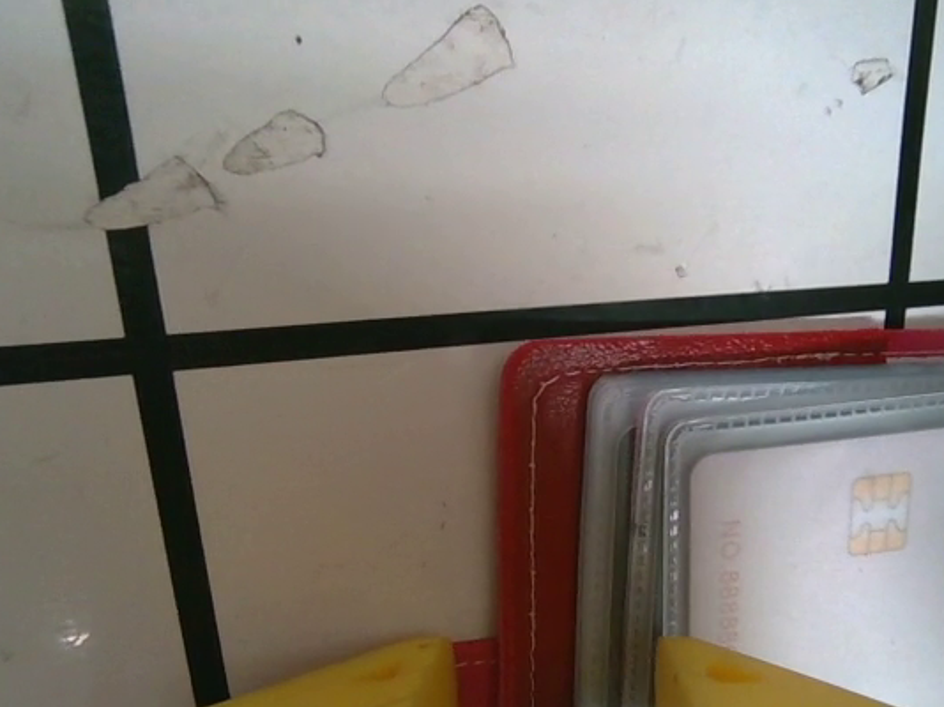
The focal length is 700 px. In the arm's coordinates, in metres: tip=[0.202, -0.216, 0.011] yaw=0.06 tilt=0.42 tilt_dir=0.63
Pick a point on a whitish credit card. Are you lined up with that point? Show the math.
Whitish credit card: at (865, 570)
Spot straight below the gripper: (550, 663)
Gap right in the image ≈ 0.041 m
Gap up in the image ≈ 0.013 m
Image right, in the arm's axes = (cos(yaw), sin(yaw)) = (cos(0.06), sin(0.06)) = (0.998, 0.060)
Image up, in the arm's axes = (-sin(yaw), cos(yaw)) = (-0.060, 0.998)
Move = gap right × image right + gap up × image up = 0.041 × (0.998, 0.060) + 0.013 × (-0.060, 0.998) = (0.040, 0.015) m
Goal = tip + move = (0.202, -0.216) + (0.040, 0.015) = (0.242, -0.201) m
Length of the move = √(0.040² + 0.015²) = 0.043 m
Lined up (within 0.02 m)? 0.043 ≥ 0.02, so no
